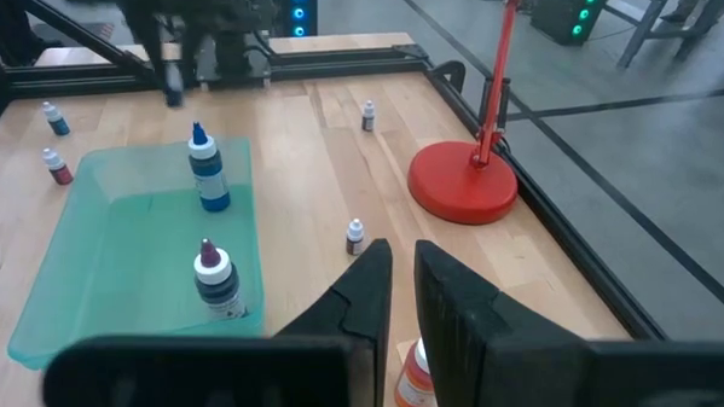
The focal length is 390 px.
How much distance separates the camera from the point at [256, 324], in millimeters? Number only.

350

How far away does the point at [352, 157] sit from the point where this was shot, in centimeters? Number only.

57.9

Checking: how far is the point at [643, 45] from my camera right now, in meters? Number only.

3.566

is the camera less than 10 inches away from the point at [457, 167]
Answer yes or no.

no

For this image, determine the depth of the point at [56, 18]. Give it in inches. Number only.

22.2

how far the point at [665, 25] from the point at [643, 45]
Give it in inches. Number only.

10.4

